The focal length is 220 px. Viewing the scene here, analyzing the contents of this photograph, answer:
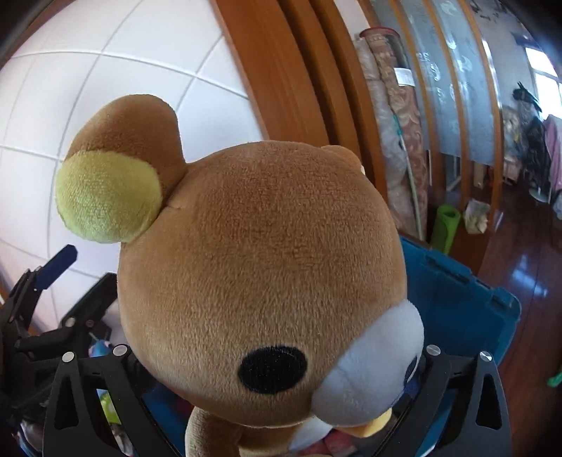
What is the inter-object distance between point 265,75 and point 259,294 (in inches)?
29.18

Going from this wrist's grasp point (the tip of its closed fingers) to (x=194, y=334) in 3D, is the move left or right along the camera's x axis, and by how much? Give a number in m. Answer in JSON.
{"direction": "left", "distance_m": 0.023}

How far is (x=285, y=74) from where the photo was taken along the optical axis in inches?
21.83

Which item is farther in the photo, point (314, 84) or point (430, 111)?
point (430, 111)

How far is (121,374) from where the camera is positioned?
5.0 centimetres

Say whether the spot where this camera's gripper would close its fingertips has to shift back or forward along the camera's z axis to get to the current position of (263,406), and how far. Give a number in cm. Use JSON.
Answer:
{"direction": "back", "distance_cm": 7.5}

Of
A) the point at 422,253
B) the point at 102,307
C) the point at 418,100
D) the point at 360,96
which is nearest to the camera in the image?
the point at 102,307

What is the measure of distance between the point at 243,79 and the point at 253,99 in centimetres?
8.6

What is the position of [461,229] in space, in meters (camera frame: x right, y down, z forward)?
(1.028, -0.058, 0.880)

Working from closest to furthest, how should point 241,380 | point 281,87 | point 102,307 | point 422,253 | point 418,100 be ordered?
point 241,380 < point 102,307 < point 422,253 < point 281,87 < point 418,100

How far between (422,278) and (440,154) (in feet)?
3.964

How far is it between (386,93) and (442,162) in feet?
1.920

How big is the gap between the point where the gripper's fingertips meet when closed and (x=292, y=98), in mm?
693

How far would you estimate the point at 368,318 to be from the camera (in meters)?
0.056

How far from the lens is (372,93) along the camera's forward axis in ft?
2.377

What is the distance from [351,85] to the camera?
0.645 meters

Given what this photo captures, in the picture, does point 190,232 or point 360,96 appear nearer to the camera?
point 190,232

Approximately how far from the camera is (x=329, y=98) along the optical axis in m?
0.634

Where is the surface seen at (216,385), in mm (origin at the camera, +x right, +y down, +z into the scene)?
(-18, 44, 53)

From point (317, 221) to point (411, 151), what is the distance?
3.638 feet

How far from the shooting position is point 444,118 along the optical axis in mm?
773

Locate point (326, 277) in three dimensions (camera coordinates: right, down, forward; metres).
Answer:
(0.013, 0.010, 0.055)

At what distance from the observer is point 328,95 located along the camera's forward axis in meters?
0.626

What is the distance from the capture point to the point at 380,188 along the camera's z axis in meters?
0.895

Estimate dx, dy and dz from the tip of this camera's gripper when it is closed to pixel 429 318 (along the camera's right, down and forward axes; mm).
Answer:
(201, 67, 92)

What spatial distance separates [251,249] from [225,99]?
0.788m

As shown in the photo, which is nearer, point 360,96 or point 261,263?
point 261,263
